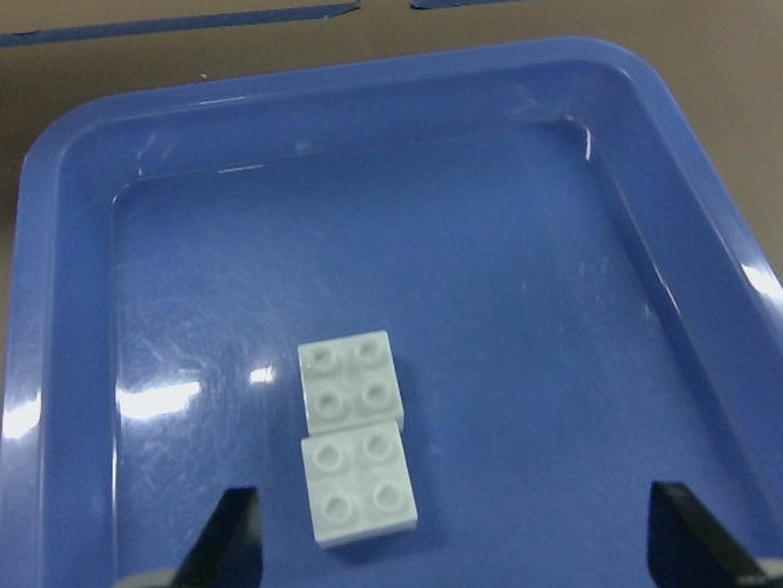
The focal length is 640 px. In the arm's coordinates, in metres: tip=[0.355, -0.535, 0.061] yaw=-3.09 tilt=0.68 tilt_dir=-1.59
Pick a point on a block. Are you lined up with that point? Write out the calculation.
Block: pixel (360, 489)
Where the gripper would land, going straight down: (431, 544)
Error right in the picture: about -0.023 m
Error up in the picture: about 0.013 m
Picture right, in the arm's axes = (cos(yaw), sin(yaw)) = (cos(-3.09), sin(-3.09)) = (-0.999, -0.052)
Picture up, in the arm's axes = (-sin(yaw), cos(yaw)) = (0.052, -0.999)
Move = error right * picture right + error up * picture up = -0.023 * (-0.999, -0.052) + 0.013 * (0.052, -0.999) = (0.024, -0.012) m
Goal = tip + move = (0.355, -0.535) + (0.024, -0.012) = (0.379, -0.547) m
Length of the move = sqrt(0.024^2 + (-0.012)^2) = 0.027 m
Lined up (within 0.02 m)? 0.027 >= 0.02, so no
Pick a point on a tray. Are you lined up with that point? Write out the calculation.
Tray: pixel (515, 208)
Where the gripper would land, going straight down: (431, 544)
Error right in the picture: about 0.042 m
Error up in the picture: about 0.136 m
Picture right, in the arm's axes = (cos(yaw), sin(yaw)) = (cos(-3.09), sin(-3.09)) = (-0.999, -0.052)
Picture up, in the arm's axes = (-sin(yaw), cos(yaw)) = (0.052, -0.999)
Move = error right * picture right + error up * picture up = 0.042 * (-0.999, -0.052) + 0.136 * (0.052, -0.999) = (-0.035, -0.138) m
Goal = tip + move = (0.355, -0.535) + (-0.035, -0.138) = (0.320, -0.673) m
Length of the move = sqrt((-0.035)^2 + (-0.138)^2) = 0.142 m
Lined up (within 0.02 m)? 0.142 >= 0.02, so no
